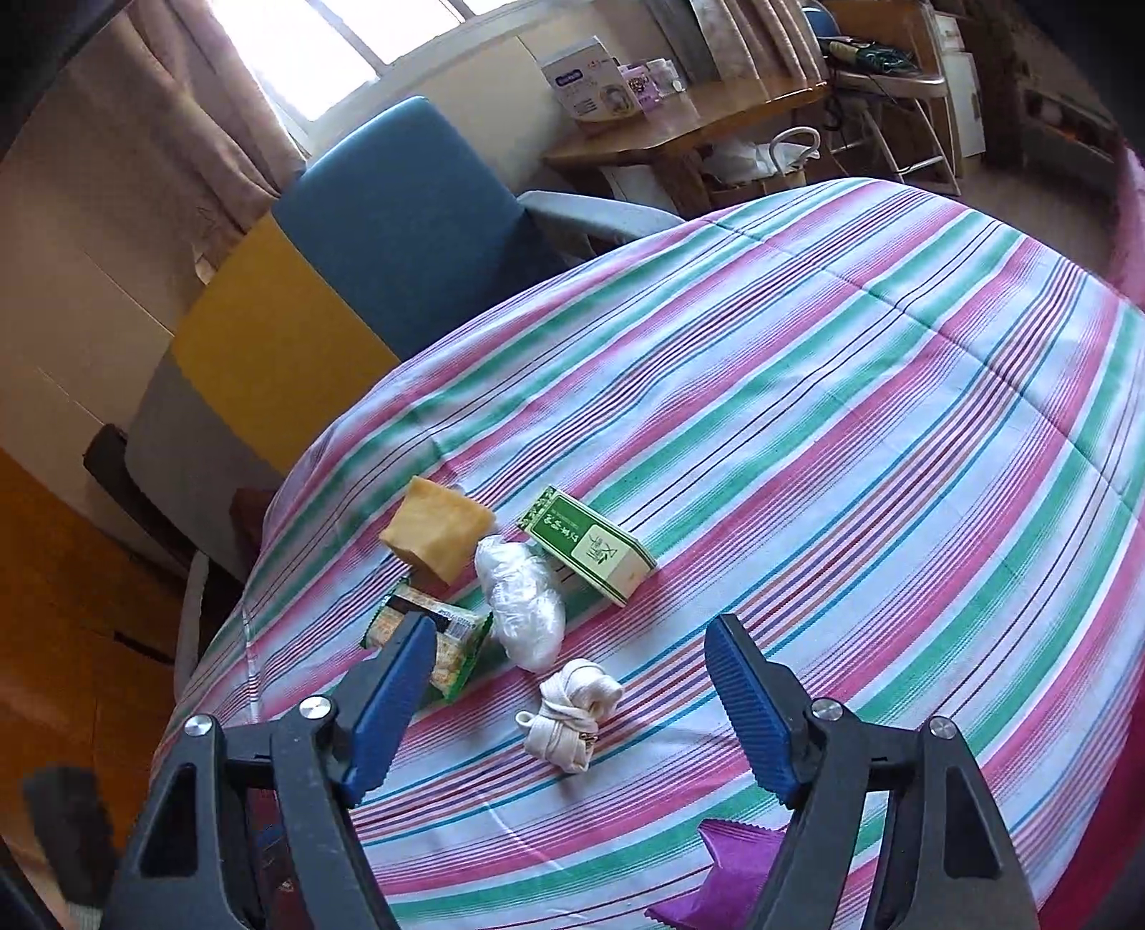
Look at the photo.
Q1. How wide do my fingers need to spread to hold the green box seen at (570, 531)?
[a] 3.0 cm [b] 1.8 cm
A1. [a]

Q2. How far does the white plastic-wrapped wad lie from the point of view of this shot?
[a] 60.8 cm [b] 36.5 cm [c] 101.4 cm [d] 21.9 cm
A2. [d]

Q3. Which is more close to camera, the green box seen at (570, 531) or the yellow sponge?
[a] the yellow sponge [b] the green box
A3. [b]

